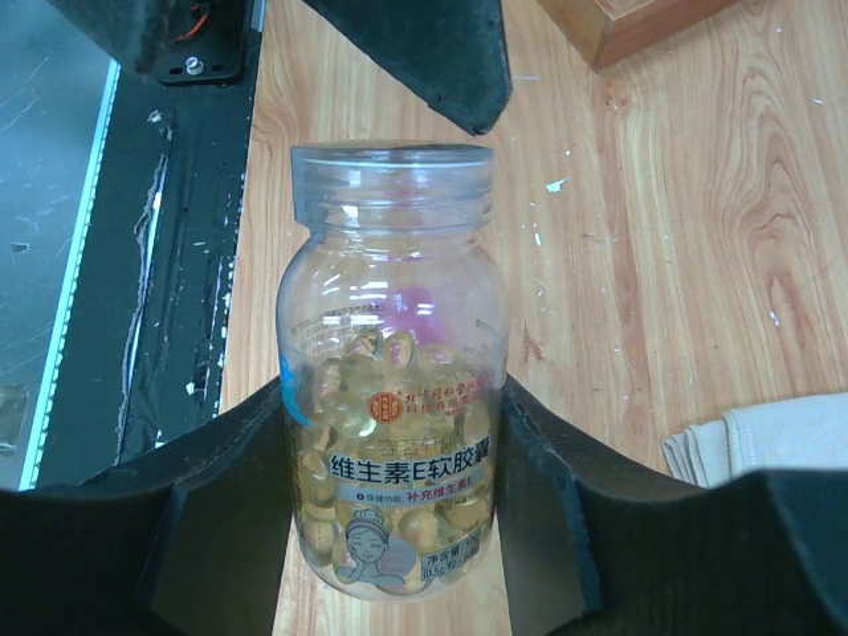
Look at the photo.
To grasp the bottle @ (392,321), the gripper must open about 0.05 metres.
